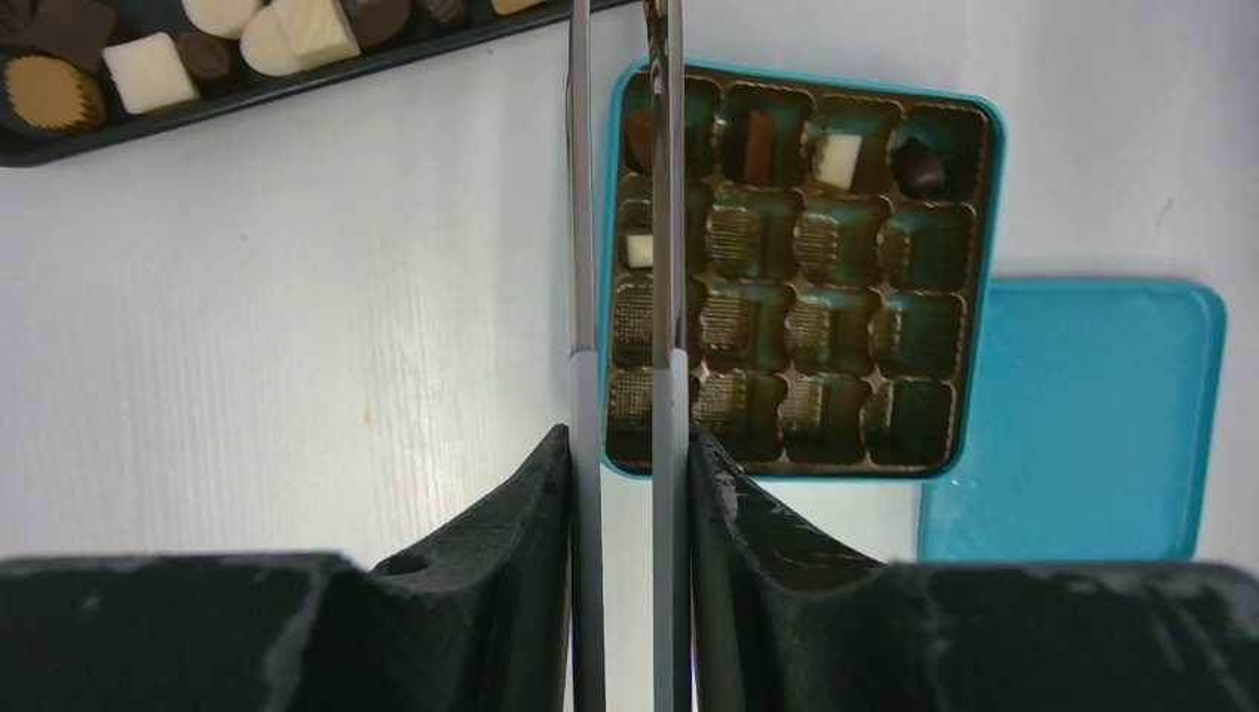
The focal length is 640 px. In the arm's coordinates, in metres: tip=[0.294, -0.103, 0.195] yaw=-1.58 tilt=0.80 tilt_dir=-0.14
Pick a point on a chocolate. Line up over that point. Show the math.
Chocolate: pixel (919, 177)
Spot straight below the gripper: (584, 361)
Offset right in the image ≈ 0.161 m
Offset up in the image ≈ 0.090 m
Image right, in the arm's axes = (cos(yaw), sin(yaw)) = (cos(-1.58), sin(-1.58)) = (-0.009, -1.000)
Image up, in the arm's axes = (-sin(yaw), cos(yaw)) = (1.000, -0.009)
Move = offset right · image right + offset up · image up = 0.161 · (-0.009, -1.000) + 0.090 · (1.000, -0.009) = (0.089, -0.162) m
Goal = tip + move = (0.294, -0.103) + (0.089, -0.162) = (0.383, -0.265) m
Length of the move = √(0.089² + (-0.162)²) = 0.185 m
Already lined up (within 0.02 m)? 0.185 ≥ 0.02, so no
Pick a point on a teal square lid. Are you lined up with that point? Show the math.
Teal square lid: pixel (1072, 482)
Spot straight below the gripper: (584, 361)
Offset right in the image ≈ 0.294 m
Offset up in the image ≈ -0.079 m
Image right, in the arm's axes = (cos(yaw), sin(yaw)) = (cos(-1.58), sin(-1.58)) = (-0.009, -1.000)
Image up, in the arm's axes = (-sin(yaw), cos(yaw)) = (1.000, -0.009)
Move = offset right · image right + offset up · image up = 0.294 · (-0.009, -1.000) + (-0.079) · (1.000, -0.009) = (-0.082, -0.293) m
Goal = tip + move = (0.294, -0.103) + (-0.082, -0.293) = (0.212, -0.396) m
Length of the move = √((-0.082)² + (-0.293)²) = 0.304 m
Lined up (within 0.02 m)? 0.304 ≥ 0.02, so no
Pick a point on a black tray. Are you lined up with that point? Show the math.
Black tray: pixel (33, 149)
Spot straight below the gripper: (584, 361)
Offset right in the image ≈ -0.228 m
Offset up in the image ≈ 0.095 m
Image right, in the arm's axes = (cos(yaw), sin(yaw)) = (cos(-1.58), sin(-1.58)) = (-0.009, -1.000)
Image up, in the arm's axes = (-sin(yaw), cos(yaw)) = (1.000, -0.009)
Move = offset right · image right + offset up · image up = -0.228 · (-0.009, -1.000) + 0.095 · (1.000, -0.009) = (0.097, 0.227) m
Goal = tip + move = (0.294, -0.103) + (0.097, 0.227) = (0.391, 0.124) m
Length of the move = √(0.097² + 0.227²) = 0.247 m
Lined up (within 0.02 m)? 0.247 ≥ 0.02, so no
